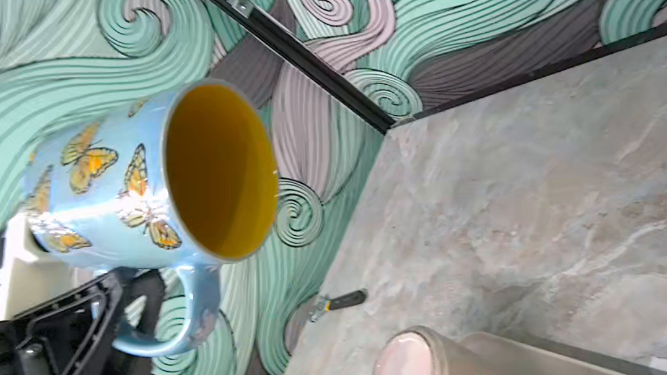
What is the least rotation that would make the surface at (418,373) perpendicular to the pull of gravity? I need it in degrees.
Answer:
Approx. 2°.
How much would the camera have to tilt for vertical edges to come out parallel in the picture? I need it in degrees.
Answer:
Approx. 21°.
